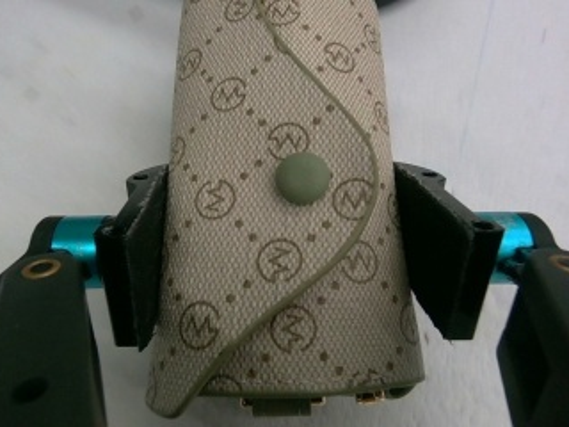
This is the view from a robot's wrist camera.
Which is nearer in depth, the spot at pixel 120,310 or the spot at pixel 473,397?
The spot at pixel 120,310
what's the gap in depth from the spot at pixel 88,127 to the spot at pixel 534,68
30 mm
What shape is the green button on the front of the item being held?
Round, like a disc
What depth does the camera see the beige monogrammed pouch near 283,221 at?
79 mm
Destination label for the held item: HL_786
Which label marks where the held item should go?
The held item should go to HL_786.
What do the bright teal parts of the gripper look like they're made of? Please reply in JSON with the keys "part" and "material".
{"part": "teal gripper parts", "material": "metal"}
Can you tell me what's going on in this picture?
A gripper with black pads is holding a beige patterned bag or case with a green button and green trim, above a pale surface.
